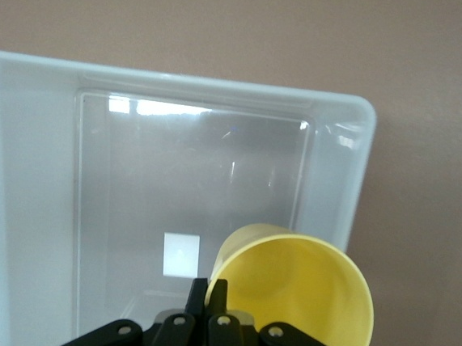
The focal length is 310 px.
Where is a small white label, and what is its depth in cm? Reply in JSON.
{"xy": [181, 255], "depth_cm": 31.7}
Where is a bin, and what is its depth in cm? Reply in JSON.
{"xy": [24, 194], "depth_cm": 23.9}
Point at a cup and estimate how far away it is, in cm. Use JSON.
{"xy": [298, 291], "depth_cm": 20.9}
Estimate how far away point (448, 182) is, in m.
0.294
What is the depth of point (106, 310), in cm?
33.3
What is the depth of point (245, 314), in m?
0.134
